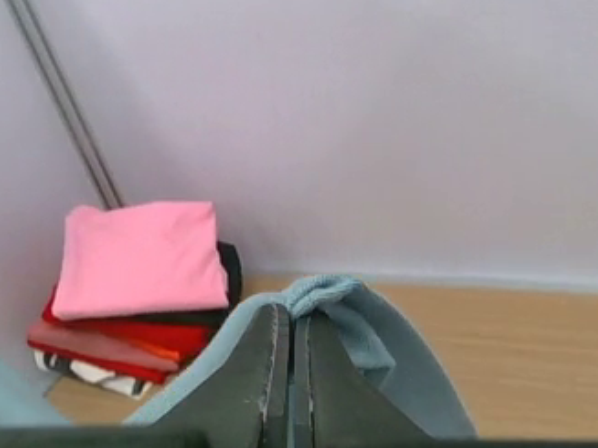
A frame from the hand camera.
width of the cloth at x=139, y=258?
(a) 34.2 cm
(b) 8.9 cm
(c) 13.9 cm
(d) 21.8 cm
Answer:
(d) 21.8 cm
How far back from the lens is the cloth at x=139, y=258?
(a) 218.4 cm
(b) 149.2 cm
(c) 69.6 cm
(d) 101.9 cm
Answer:
(d) 101.9 cm
